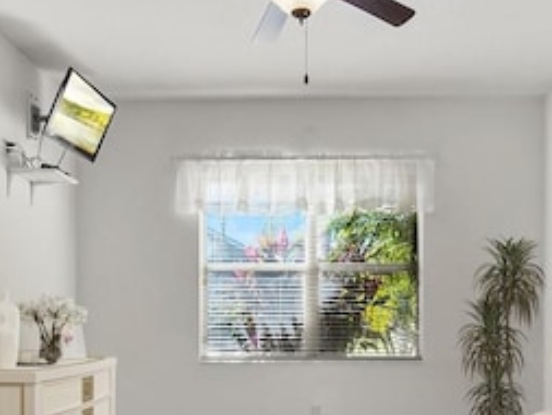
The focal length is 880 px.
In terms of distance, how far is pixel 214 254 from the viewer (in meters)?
6.83

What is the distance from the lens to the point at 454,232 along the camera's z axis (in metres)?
6.67

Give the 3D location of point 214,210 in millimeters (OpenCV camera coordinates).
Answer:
(-467, 32, 6786)

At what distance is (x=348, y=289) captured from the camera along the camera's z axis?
6749 mm

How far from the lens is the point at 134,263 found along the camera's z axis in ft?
22.3

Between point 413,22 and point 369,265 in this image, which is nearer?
point 413,22

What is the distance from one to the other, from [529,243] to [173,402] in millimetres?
2929

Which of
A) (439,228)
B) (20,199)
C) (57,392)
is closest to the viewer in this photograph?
(57,392)

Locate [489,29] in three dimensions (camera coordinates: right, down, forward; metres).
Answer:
(1.26, -1.04, 5.28)

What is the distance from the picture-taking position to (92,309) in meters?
6.75

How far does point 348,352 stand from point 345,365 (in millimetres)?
114

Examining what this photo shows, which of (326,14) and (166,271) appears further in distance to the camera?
(166,271)

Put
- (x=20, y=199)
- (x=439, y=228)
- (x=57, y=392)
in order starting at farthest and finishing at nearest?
(x=439, y=228) → (x=20, y=199) → (x=57, y=392)

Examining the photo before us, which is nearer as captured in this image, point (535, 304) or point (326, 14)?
point (326, 14)

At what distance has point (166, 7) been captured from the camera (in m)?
4.90

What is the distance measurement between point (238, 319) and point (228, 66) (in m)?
1.96

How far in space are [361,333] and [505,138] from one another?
1844 millimetres

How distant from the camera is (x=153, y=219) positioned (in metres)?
6.82

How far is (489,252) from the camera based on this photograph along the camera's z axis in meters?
6.58

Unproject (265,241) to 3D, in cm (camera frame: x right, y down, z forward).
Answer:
(-8, 27, 682)

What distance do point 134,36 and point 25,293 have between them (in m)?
1.76

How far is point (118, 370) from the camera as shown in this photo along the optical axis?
21.9 feet

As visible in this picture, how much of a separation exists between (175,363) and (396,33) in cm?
299
